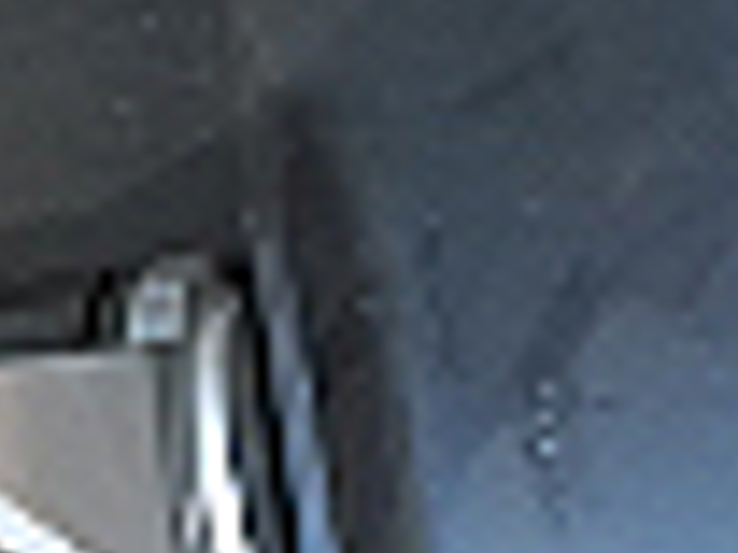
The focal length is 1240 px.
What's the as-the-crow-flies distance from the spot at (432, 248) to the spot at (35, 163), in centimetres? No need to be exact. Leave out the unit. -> 16
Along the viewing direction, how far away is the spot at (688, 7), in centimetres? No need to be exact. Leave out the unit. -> 40
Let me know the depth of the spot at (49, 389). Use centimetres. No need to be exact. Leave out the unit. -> 27
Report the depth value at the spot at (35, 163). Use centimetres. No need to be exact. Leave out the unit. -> 46
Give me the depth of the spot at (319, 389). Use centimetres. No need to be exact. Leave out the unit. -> 40
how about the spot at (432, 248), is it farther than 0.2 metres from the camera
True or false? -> True
